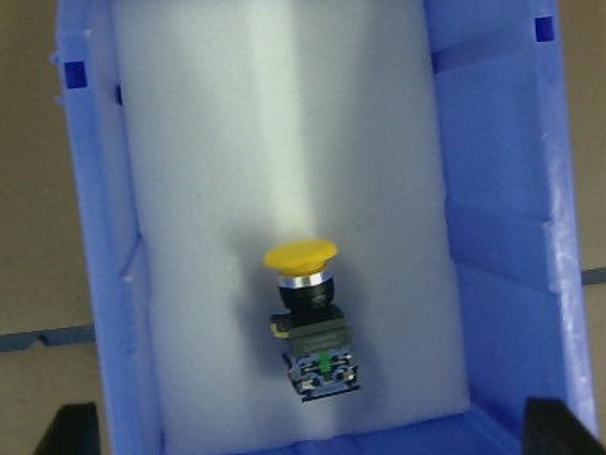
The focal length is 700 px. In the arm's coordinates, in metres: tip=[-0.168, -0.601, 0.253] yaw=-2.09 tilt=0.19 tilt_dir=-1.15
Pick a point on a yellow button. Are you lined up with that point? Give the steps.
Yellow button: at (294, 258)
Going straight down, the gripper lands at: (233, 291)
Error right in the picture ~ 0.029 m
Error up in the picture ~ 0.019 m
Picture right, in the arm's axes = (cos(yaw), sin(yaw)) = (cos(-2.09), sin(-2.09)) = (-0.496, -0.868)
Picture up, in the arm's axes = (-sin(yaw), cos(yaw)) = (0.868, -0.496)
Move = error right * picture right + error up * picture up = 0.029 * (-0.496, -0.868) + 0.019 * (0.868, -0.496) = (0.002, -0.035) m
Goal = tip + move = (-0.168, -0.601) + (0.002, -0.035) = (-0.166, -0.636) m
Length of the move = sqrt(0.002**2 + (-0.035)**2) = 0.035 m
Lined up (within 0.02 m)? 0.035 >= 0.02, so no
